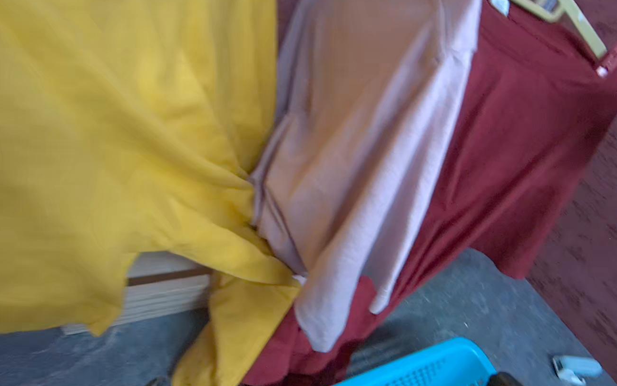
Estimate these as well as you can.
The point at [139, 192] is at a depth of 8 in.
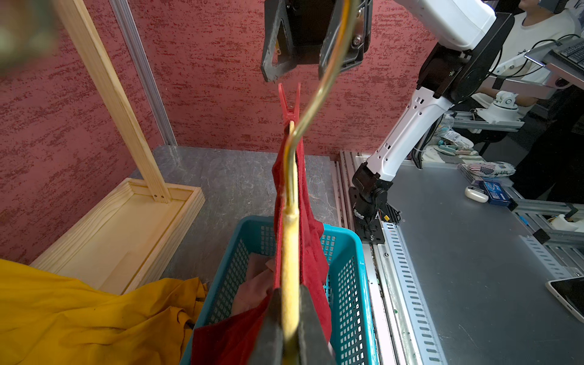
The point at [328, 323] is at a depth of 12 in.
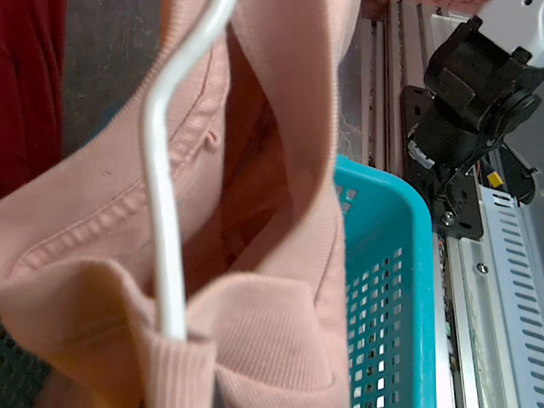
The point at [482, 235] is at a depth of 20 in.
